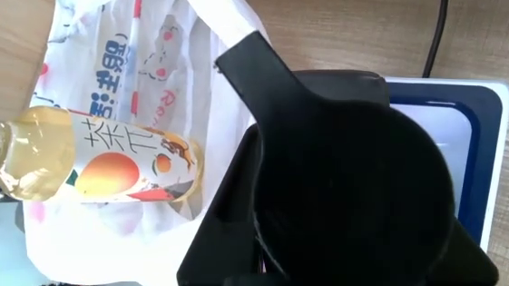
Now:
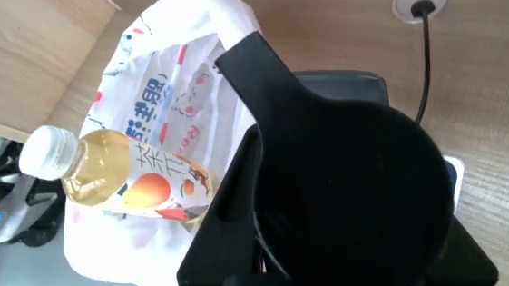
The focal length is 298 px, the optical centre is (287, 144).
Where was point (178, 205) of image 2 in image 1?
[154, 185]
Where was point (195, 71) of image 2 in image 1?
[161, 25]
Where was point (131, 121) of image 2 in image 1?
[94, 94]
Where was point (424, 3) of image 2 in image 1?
out of view
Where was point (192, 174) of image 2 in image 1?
[167, 147]
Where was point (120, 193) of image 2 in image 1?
[70, 183]
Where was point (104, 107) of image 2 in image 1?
[55, 82]
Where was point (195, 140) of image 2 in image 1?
[171, 106]
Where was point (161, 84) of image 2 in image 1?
[123, 46]
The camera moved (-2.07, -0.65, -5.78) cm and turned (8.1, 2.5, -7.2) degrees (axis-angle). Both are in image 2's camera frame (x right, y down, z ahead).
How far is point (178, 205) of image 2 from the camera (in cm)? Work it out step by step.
Match in image 1: (154, 185)
Lens distortion: small
With the camera's turn undone = (154, 185) rotated by (-8.1, -2.5, 7.2) degrees = (127, 211)
Parallax in x = 127 - 178 = -51 px
Pixels from centre = 127 - 287 = -160 px
Depth = (focal length * move right - pixels from centre * move ahead) / parallax = (298 * (-2.07) - (-160) * (-5.78)) / (-51) = (-616.86 - 924.8) / (-51) = -1541.66 / (-51) = 30.2 cm
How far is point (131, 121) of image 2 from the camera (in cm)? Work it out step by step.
Match in image 1: (94, 94)
Lens distortion: small
With the camera's turn undone = (94, 94) rotated by (-8.1, -2.5, 7.2) degrees = (84, 111)
Parallax in x = 84 - 131 = -47 px
Pixels from centre = 84 - 287 = -203 px
Depth = (focal length * move right - pixels from centre * move ahead) / parallax = (298 * (-2.07) - (-203) * (-5.78)) / (-47) = (-616.86 - 1173.34) / (-47) = -1790.2 / (-47) = 38.1 cm
